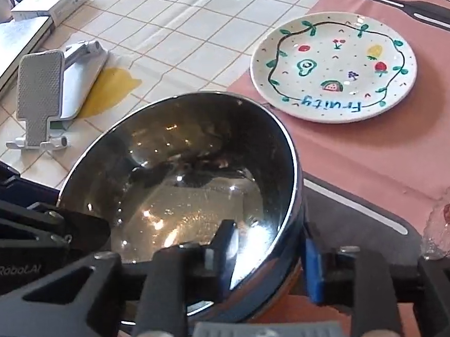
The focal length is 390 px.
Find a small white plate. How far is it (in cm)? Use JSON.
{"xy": [325, 67], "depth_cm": 33.4}
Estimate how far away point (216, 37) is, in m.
0.40
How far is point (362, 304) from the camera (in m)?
0.07
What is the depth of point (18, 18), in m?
0.49
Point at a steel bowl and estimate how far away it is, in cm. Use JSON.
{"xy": [191, 162], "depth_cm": 19.1}
